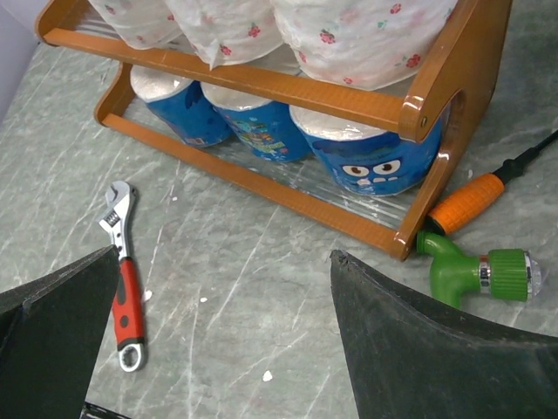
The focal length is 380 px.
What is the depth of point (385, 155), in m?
0.288
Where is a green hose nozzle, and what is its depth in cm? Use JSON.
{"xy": [500, 274], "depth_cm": 27.5}
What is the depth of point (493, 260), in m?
0.281
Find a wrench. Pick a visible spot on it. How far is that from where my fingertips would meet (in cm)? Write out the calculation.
Where the fingertips would meet: at (221, 255), depth: about 14.9 cm
Wrench: at (119, 194), depth: about 52.1 cm
Ahead = object depth - fingertip depth = 52.1 - 14.9 = 37.2 cm
Right of the fingertips: about -15.4 cm
Down from the fingertips: about -3.7 cm
Distance = sqrt(ahead^2 + right^2 + down^2) = sqrt(37.2^2 + (-15.4)^2 + (-3.7)^2) = 40.4 cm
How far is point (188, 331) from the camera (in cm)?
41.1
